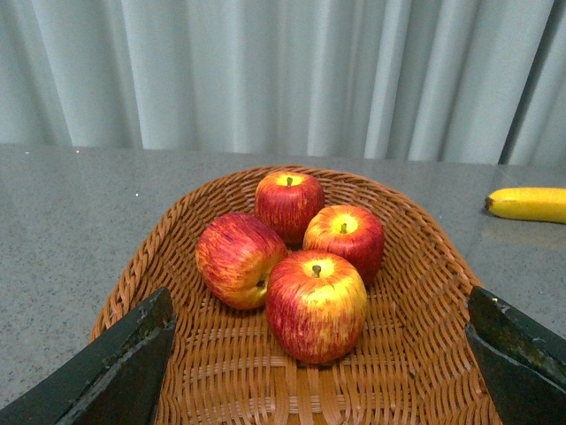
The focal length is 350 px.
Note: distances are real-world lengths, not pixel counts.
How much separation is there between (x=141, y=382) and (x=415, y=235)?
0.277 meters

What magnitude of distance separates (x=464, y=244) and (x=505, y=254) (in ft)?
0.138

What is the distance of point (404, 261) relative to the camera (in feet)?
1.024

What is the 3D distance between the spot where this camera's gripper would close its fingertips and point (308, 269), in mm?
138

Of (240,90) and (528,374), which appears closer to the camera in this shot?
(528,374)

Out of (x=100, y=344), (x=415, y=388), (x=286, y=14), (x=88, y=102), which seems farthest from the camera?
(x=88, y=102)

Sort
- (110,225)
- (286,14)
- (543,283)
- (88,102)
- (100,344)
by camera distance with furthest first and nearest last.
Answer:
(88,102), (286,14), (110,225), (543,283), (100,344)

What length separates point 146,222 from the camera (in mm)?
425

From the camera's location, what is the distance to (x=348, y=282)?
0.233 m

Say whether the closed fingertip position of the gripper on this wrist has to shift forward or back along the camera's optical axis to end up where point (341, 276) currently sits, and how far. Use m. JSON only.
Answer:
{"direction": "forward", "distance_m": 0.134}

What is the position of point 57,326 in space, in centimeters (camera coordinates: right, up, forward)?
(-18.2, -8.8, 28.3)

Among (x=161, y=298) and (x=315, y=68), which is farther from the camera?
(x=315, y=68)

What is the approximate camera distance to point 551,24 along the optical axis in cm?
53.6

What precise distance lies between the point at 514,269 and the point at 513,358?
13.60 inches

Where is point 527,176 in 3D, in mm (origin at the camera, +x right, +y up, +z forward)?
(414, 70, 592)

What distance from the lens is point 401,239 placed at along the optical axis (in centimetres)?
32.7

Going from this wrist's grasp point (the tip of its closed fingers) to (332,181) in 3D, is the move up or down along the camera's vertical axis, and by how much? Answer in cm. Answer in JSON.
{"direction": "up", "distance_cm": 6.1}

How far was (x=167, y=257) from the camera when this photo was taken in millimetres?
283

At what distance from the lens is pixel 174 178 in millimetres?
540

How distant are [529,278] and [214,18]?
1.824ft

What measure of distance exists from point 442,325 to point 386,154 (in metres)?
0.462

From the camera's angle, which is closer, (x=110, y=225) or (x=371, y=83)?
(x=110, y=225)

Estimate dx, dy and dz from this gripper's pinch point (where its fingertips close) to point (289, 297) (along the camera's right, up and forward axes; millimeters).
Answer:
(-4, -30, 124)

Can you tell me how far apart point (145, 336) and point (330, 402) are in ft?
0.591

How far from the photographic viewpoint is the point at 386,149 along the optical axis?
0.646 meters

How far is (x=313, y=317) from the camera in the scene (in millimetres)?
222

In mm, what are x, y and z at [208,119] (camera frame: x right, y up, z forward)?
(-136, 181, 647)
